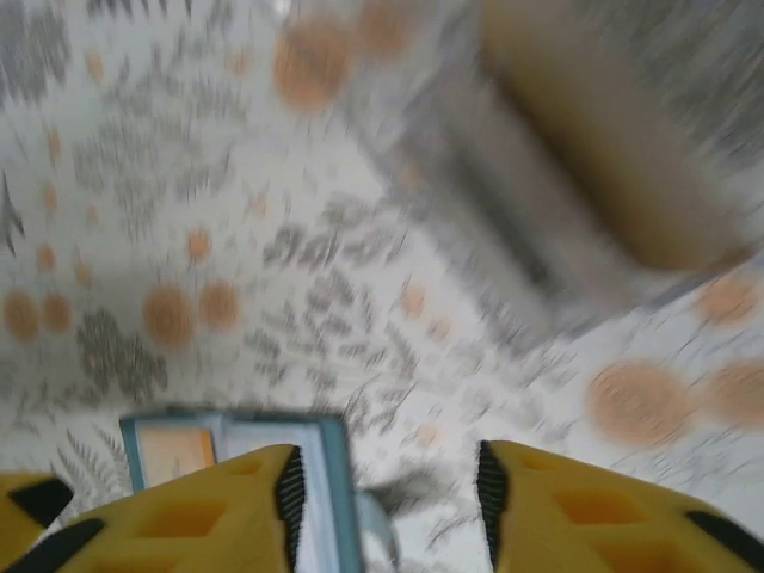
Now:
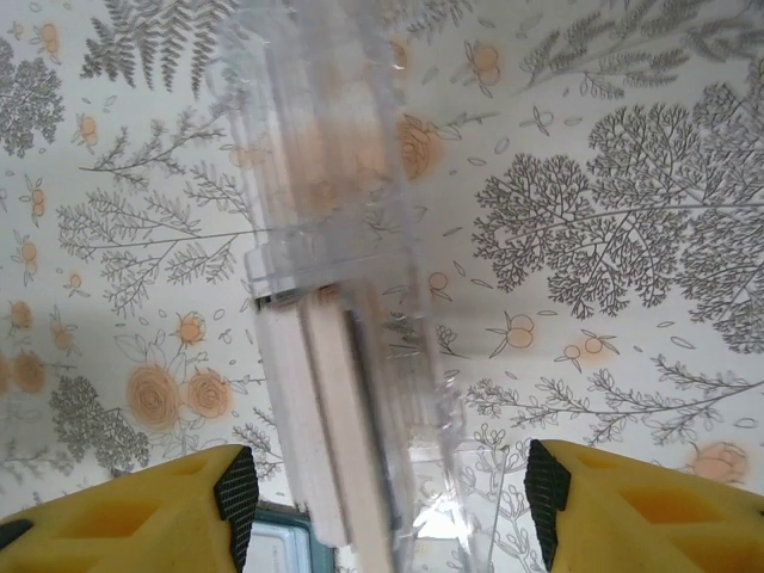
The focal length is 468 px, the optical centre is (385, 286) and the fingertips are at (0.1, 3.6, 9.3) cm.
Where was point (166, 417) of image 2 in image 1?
[181, 335]
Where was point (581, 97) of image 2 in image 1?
out of view
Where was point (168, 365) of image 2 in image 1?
[180, 282]
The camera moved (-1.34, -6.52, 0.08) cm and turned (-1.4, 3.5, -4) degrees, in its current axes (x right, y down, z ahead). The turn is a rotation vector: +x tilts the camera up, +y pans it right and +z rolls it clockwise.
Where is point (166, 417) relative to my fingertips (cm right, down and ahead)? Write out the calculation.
In image 1: (181, 335)
Lens distortion: small
Corrected for the turn = (181, 335) rotated by (1.4, -3.5, 4) degrees = (144, 309)
Parallax in y = 309 - 417 = -108 px
Pixels from centre = 309 - 286 = 23 px
Depth = (focal length · move down - pixels from centre · move ahead) / parallax = (468 · (-6.52) - 23 · 0.08) / (-108) = (-3051.36 - 1.84) / (-108) = -3053.2 / (-108) = 28.3 cm
Right of the camera = (x - centre x) · depth / focal length = (166 - 385) · 28.3 / 468 = -13.2 cm
Down from the camera = (y - centre y) · depth / focal length = (417 - 286) · 28.3 / 468 = 7.9 cm
Offset = (right, down, depth) - fingertips = (-13.2, 7.9, 28.3) - (0.1, 3.6, 9.3) = (-13.3, 4.3, 19.0) cm
Would closing now pinch that exact spot? no
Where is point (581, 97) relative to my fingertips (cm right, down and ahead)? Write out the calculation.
In image 1: out of view, so can't triangulate
Depth by eye ≈ 18.7 cm
Right of the camera = (x - centre x) · depth / focal length = (581 - 385) · 18.7 / 468 = 7.8 cm
Down from the camera = (y - centre y) · depth / focal length = (97 - 286) · 18.7 / 468 = -7.6 cm
Offset = (right, down, depth) - fingertips = (7.8, -7.6, 18.7) - (0.1, 3.6, 9.3) = (7.7, -11.2, 9.4) cm
Would closing now pinch that exact spot? no
